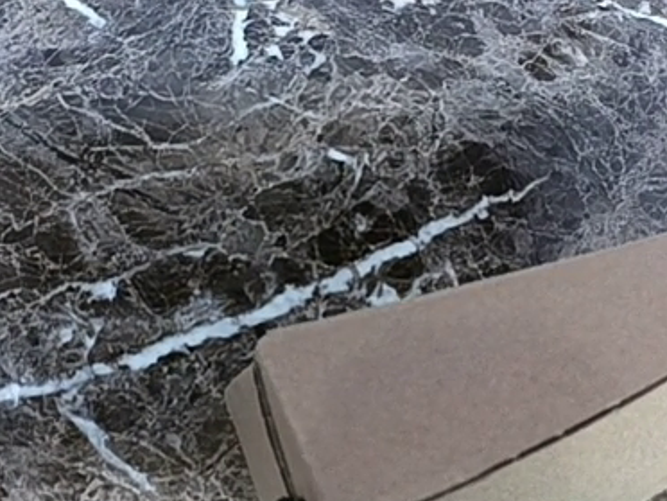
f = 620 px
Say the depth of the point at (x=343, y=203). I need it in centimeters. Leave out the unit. 21.6
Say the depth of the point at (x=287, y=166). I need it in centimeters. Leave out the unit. 21.5
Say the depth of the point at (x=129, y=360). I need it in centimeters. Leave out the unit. 18.4
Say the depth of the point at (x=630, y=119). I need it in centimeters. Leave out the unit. 26.5
